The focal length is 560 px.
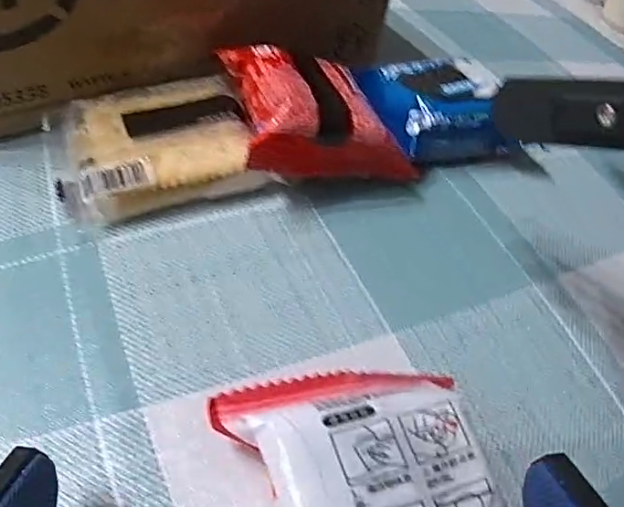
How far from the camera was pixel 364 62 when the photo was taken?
0.320 metres

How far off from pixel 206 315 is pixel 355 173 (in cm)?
9.2

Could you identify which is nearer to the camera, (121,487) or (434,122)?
(121,487)

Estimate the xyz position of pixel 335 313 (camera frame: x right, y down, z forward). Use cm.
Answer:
(0.9, 2.2, 20.3)

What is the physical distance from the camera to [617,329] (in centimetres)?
21.8

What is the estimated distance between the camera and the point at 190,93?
25.2 centimetres

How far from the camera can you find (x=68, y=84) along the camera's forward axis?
0.794ft

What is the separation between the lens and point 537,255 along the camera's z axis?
0.241 m

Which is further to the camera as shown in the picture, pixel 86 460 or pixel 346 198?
pixel 346 198

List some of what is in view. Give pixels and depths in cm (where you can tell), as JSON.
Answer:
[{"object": "red packet", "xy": [310, 117], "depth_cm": 21.8}, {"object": "blue Oreo pack", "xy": [438, 108], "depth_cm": 25.2}, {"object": "pale cracker pack", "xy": [150, 153]}]

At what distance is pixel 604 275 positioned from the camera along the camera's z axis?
0.241m

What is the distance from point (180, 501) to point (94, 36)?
0.200 metres

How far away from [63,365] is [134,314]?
3.2 centimetres

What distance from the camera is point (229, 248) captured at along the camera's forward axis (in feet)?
0.723

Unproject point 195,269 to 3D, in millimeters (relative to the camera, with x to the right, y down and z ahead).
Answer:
(-44, 6, 211)

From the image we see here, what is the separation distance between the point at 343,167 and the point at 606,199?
0.524 feet

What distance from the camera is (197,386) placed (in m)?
0.176

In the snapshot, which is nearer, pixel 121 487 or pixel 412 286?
pixel 121 487
